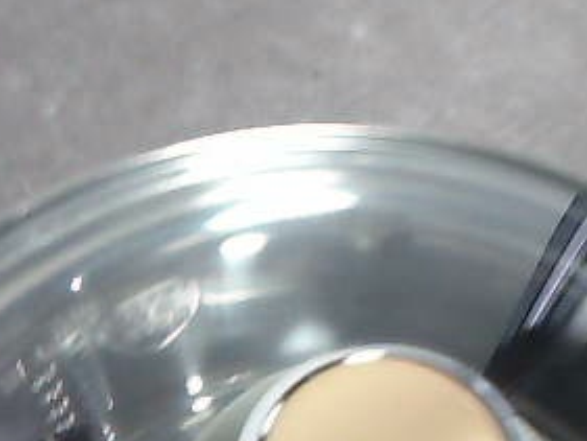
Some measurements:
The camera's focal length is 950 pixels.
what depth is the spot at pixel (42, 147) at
17.7 in.

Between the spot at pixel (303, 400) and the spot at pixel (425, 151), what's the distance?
4.9 in.

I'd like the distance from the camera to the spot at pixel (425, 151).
10.4 in.

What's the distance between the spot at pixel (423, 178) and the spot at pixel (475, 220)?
0.7 in.

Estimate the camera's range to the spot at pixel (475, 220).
10.3 in.

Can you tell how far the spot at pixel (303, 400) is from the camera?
6.2 in.

